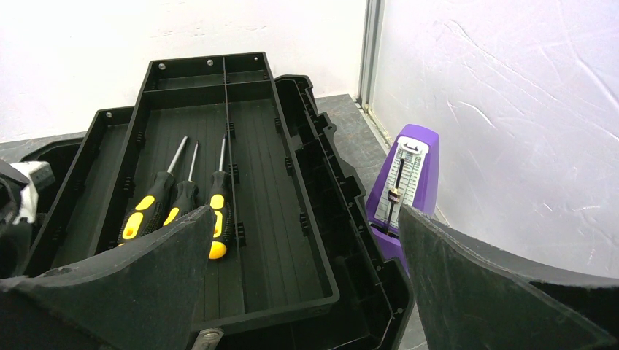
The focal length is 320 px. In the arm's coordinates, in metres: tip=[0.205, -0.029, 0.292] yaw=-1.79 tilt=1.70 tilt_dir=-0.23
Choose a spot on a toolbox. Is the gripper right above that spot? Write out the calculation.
Toolbox: pixel (304, 282)
Going straight down, the gripper lands at: (311, 299)
Gap right in the picture ≈ -0.005 m
Gap up in the picture ≈ 0.013 m
Picture right, in the arm's axes = (cos(yaw), sin(yaw)) = (cos(-1.79), sin(-1.79)) = (-0.217, -0.976)
Picture up, in the arm's axes = (-sin(yaw), cos(yaw)) = (0.976, -0.217)
Move = gap right × picture right + gap up × picture up = -0.005 × (-0.217, -0.976) + 0.013 × (0.976, -0.217) = (0.014, 0.002) m
Target = tip + move = (0.205, -0.029) + (0.014, 0.002) = (0.219, -0.027) m
Length of the move = √(0.014² + 0.002²) = 0.014 m
Lined up (within 0.02 m)? 0.014 < 0.02, so yes
